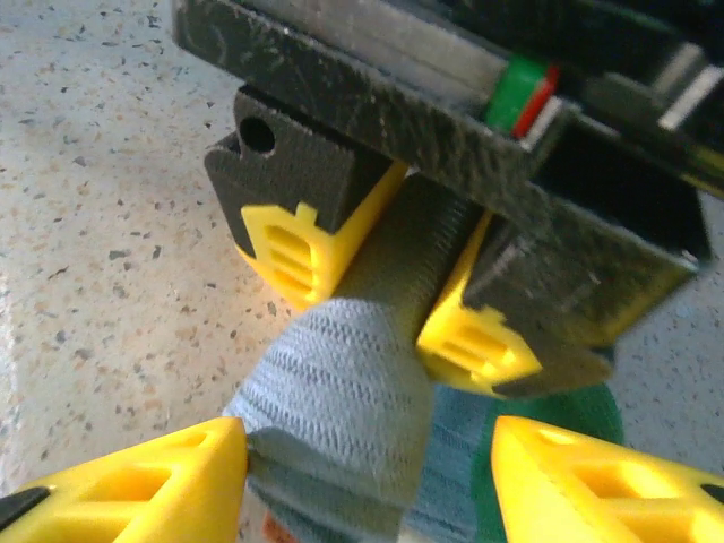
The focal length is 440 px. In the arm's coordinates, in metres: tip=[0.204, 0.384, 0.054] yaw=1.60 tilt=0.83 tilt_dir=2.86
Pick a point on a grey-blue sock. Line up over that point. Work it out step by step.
Grey-blue sock: at (339, 396)
Going straight down, the gripper lands at: (370, 440)
Error right in the picture ≈ -0.008 m
Error up in the picture ≈ 0.008 m
Picture right, in the arm's axes = (cos(yaw), sin(yaw)) = (cos(1.60), sin(1.60)) = (-0.029, 1.000)
Picture up, in the arm's axes = (-sin(yaw), cos(yaw)) = (-1.000, -0.029)
Move = error right × picture right + error up × picture up = -0.008 × (-0.029, 1.000) + 0.008 × (-1.000, -0.029) = (-0.008, -0.008) m
New position = tip + move = (0.204, 0.384) + (-0.008, -0.008) = (0.196, 0.376) m
Length of the move = √((-0.008)² + (-0.008)²) = 0.011 m
Lined up before moving (within 0.02 m)? 0.011 < 0.02, so yes
